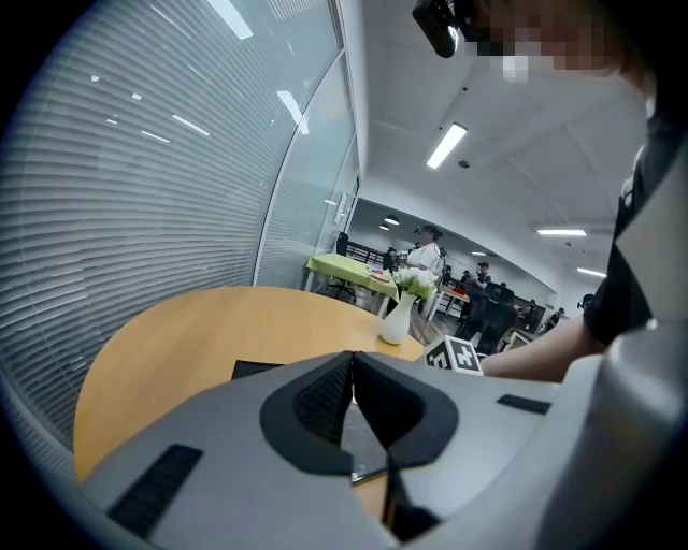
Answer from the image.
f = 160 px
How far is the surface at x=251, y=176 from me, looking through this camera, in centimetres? About 59.4 cm.
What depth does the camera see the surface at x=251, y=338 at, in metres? That's 0.400 m.
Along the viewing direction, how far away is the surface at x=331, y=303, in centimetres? It's 82.2 cm away.
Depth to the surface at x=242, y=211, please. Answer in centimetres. It's 63.5 cm away.
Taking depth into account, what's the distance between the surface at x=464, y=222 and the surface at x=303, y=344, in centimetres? My estimate is 471.3 cm.
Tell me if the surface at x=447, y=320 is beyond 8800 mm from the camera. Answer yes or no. no
